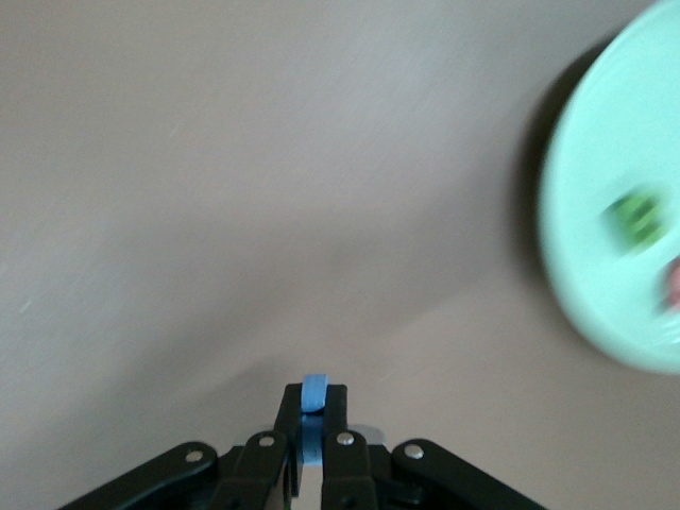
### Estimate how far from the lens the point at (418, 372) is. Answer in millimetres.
Roughly 238 mm from the viewpoint.

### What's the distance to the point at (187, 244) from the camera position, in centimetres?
Roughly 21.2 cm from the viewpoint.

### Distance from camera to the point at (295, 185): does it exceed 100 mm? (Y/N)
Y

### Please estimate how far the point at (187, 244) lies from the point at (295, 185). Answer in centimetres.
Somewhere around 6.4 cm.

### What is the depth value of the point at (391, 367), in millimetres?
It's roughly 235 mm from the lens.

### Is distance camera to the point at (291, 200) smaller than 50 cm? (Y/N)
Y

